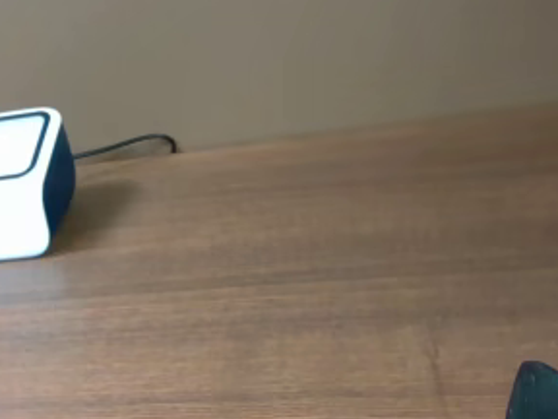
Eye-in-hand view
### depth from camera for the spot at <436, 270>
Measure in cm. Number only.
42

### If you stretched a string from the spot at <436, 270> straight to the spot at <529, 24>, how long would it be (cm)? Number only.
29

### Give the 3D distance separating the spot at <8, 173> and the spot at <353, 291>. Measure in cm. Number only.
29

### Guess how far the spot at <529, 24> is from the lens. Measure in cm. Number only.
58

### What's the camera depth reading for the spot at <148, 365> (cm)? Number only.
38

### Is the spot at <400, 113> less than 120 centimeters out from the lens?
yes

